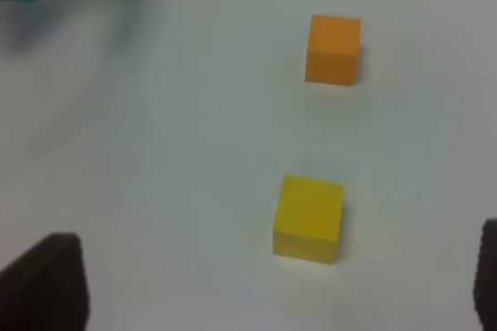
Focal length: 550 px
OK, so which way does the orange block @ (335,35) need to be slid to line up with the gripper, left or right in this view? left
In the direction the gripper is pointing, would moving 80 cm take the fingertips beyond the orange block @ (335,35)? yes
